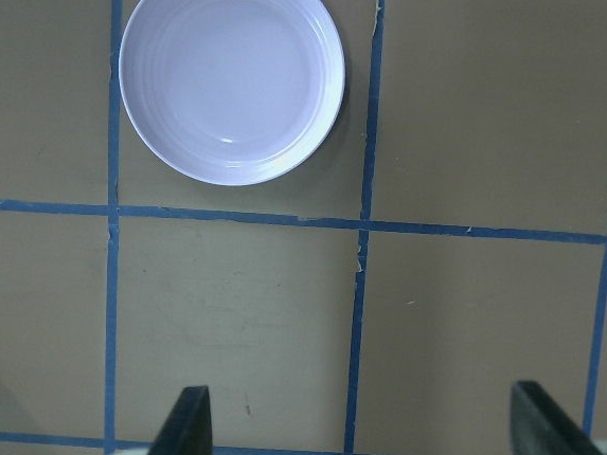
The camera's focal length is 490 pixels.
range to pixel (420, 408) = 0.50 meters
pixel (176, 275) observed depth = 0.49 meters
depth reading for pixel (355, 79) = 0.46 meters
